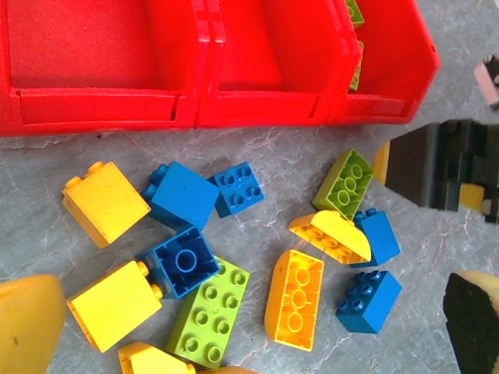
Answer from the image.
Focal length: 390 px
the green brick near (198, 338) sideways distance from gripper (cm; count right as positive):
-3
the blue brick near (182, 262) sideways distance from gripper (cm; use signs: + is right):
-4
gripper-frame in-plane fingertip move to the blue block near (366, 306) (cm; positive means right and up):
(+9, -17)
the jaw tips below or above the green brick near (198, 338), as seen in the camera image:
above
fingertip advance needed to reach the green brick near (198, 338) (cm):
10
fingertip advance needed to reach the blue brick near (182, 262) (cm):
11
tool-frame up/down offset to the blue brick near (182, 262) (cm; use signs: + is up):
-9
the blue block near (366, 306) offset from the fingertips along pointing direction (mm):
147
